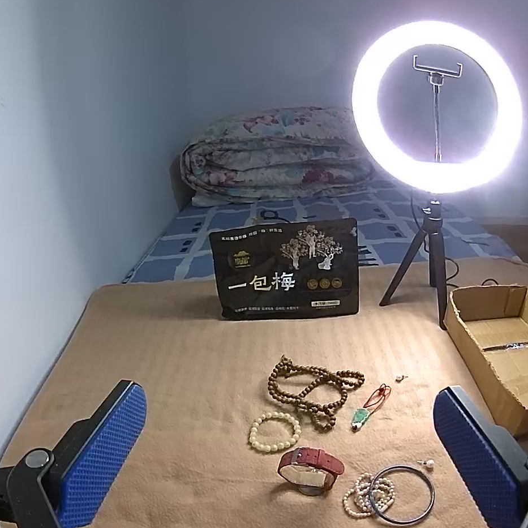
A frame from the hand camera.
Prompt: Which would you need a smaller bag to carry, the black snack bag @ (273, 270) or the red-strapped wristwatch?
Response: The red-strapped wristwatch

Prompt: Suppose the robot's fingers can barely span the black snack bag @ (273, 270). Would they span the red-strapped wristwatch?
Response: Yes

